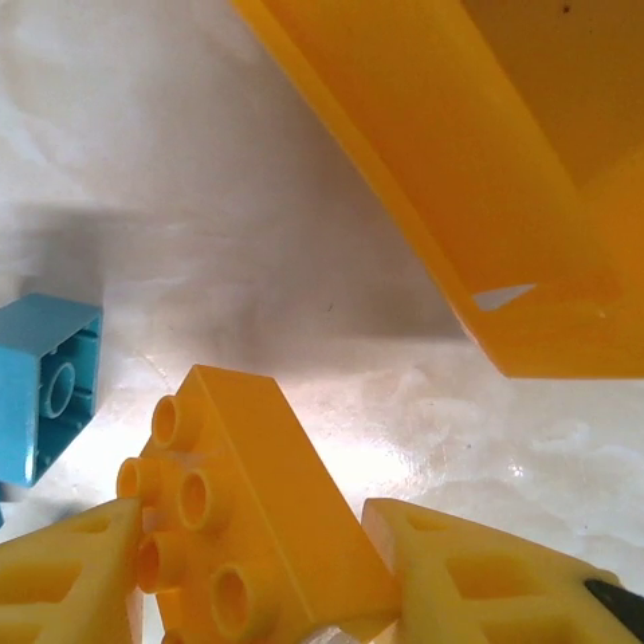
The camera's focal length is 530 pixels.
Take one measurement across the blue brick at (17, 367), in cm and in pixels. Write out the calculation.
Actual size ≈ 4.2 cm
Endpoints: (7, 482), (24, 298)
Size in the image = √((24 − 7)² + (482 − 298)²) = 185 px
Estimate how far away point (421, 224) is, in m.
0.09
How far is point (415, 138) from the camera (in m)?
0.08
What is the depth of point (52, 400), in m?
0.12
